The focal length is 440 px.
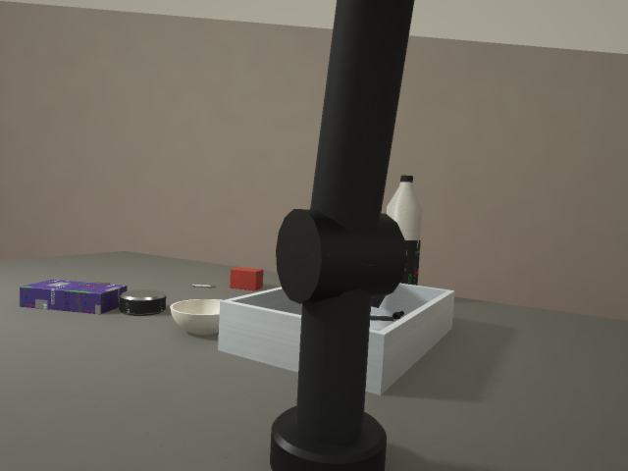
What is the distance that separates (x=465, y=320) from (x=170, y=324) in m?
0.60

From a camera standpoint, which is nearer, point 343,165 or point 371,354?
point 343,165

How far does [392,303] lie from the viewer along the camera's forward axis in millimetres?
911

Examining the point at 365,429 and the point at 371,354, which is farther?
the point at 371,354

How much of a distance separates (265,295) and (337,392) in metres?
0.40

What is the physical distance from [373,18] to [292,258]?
187mm

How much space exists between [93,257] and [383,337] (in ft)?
4.40

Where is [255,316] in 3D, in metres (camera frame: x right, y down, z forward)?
(-0.083, 0.115, 0.625)

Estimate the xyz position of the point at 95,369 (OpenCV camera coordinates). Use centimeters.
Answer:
(-28.0, 17.2, 56.5)

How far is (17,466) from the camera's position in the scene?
358mm

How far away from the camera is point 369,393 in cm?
53.6

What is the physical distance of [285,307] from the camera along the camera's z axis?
0.80 m

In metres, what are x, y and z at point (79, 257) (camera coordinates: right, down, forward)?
(-0.817, 0.077, 1.539)

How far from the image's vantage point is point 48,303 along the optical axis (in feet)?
2.75

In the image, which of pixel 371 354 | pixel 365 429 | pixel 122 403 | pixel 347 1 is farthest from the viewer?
pixel 371 354

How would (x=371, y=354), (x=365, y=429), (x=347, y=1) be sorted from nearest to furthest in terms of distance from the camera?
(x=347, y=1) → (x=365, y=429) → (x=371, y=354)

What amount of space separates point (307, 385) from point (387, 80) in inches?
9.62

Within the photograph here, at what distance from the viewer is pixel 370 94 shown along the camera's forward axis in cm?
32.0

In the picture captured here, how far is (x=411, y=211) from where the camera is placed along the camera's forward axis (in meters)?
1.05

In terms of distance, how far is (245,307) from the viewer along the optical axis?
63.4 cm

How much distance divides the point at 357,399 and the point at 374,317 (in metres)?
0.53

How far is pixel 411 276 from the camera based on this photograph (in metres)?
1.06

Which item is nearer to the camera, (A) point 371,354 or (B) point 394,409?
(B) point 394,409
